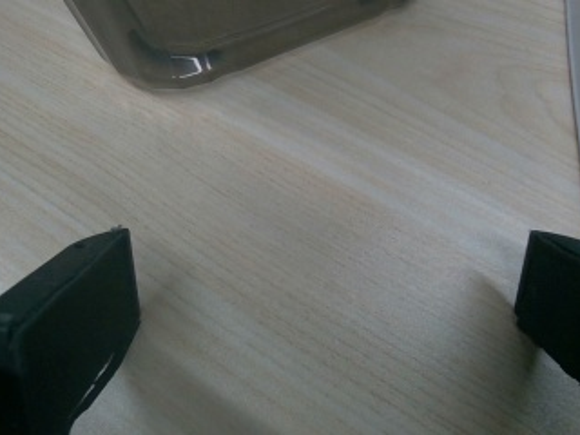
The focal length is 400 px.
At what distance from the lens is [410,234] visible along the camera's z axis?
106mm

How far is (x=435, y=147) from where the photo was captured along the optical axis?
119mm

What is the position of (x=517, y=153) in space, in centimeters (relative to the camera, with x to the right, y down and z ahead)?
(6.9, -1.9, 11.8)

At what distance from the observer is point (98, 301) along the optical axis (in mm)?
70

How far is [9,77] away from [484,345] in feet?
0.54

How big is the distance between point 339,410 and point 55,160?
10.5cm

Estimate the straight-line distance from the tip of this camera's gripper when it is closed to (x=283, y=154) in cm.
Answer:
2.8

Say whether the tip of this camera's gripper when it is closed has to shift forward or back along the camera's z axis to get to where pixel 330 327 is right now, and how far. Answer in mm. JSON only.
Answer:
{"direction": "back", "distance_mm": 17}

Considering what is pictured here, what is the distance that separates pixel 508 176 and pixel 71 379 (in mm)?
118

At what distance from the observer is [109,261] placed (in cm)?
7.3

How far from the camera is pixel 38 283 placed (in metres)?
0.06

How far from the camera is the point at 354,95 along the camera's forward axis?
0.13 meters

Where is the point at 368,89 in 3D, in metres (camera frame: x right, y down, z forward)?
(0.026, -0.042, 0.129)

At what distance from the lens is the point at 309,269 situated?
4.00 inches

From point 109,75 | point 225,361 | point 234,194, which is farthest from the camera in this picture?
point 109,75

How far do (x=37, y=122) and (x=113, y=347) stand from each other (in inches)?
3.40

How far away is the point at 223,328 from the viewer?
0.10 meters

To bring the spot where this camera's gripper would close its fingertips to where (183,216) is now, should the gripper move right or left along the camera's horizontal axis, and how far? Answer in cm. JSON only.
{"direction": "left", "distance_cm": 3.8}

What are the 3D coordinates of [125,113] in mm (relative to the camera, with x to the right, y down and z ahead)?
(-52, -33, 125)

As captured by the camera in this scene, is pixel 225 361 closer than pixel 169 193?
Yes

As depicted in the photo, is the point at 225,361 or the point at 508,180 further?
the point at 508,180

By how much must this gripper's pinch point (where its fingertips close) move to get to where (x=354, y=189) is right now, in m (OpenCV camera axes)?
(0.009, -0.014, 0.000)

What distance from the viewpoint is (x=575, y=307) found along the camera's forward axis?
69mm

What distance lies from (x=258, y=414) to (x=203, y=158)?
0.07 metres

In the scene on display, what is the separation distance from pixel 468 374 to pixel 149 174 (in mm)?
98

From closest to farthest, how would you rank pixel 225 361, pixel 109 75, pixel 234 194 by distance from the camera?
1. pixel 225 361
2. pixel 234 194
3. pixel 109 75

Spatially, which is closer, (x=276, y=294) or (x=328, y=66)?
(x=276, y=294)
